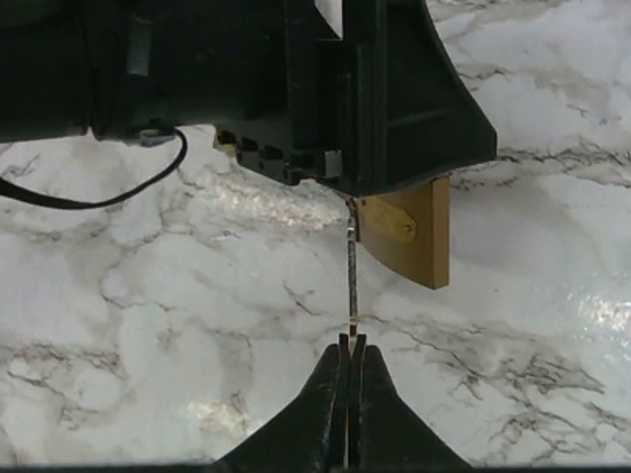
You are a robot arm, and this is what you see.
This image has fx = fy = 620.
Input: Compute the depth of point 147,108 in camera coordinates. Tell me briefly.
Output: Relative to the camera, point 147,108 sits at a depth of 19.4 centimeters.
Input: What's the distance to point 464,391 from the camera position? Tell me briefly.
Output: The camera is separated from point 464,391 by 31.8 centimeters.
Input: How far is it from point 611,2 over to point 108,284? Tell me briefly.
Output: The 3D distance between point 611,2 and point 108,284 comes to 34.4 centimeters.
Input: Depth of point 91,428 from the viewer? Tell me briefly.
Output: The camera is separated from point 91,428 by 39.3 centimeters.
